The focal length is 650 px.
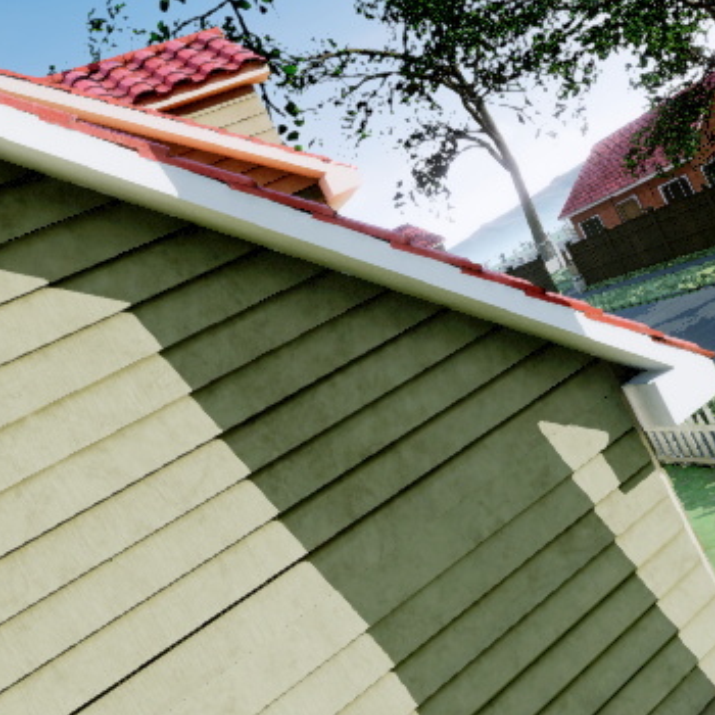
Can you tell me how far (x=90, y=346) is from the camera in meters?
3.17

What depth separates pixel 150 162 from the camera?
9.96 ft

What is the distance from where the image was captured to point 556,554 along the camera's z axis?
3.84 m

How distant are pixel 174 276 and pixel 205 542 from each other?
4.29 feet

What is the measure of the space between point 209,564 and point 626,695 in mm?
2630

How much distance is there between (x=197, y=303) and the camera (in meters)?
3.34

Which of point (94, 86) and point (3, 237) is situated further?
point (94, 86)

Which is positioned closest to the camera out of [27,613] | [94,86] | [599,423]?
[27,613]

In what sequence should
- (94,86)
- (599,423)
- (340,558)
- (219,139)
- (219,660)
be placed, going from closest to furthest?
1. (219,660)
2. (340,558)
3. (599,423)
4. (219,139)
5. (94,86)

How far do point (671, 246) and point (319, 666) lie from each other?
1162 inches

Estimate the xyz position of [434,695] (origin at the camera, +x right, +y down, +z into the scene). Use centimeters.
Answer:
(42, 180, 352)

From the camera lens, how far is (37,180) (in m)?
3.17

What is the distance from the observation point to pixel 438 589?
11.8ft

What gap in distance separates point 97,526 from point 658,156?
123 feet

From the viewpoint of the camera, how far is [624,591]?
13.0ft

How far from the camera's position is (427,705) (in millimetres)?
3501

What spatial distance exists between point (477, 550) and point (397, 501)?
1.83ft

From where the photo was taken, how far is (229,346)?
11.1ft

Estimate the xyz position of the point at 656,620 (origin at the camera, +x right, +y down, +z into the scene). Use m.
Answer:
(1.88, 1.63, 4.02)

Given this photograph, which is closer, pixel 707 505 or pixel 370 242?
pixel 370 242

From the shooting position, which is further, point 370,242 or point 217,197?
point 370,242

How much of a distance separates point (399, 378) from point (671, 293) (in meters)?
22.9

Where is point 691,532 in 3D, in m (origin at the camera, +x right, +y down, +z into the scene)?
(2.20, 1.14, 4.20)
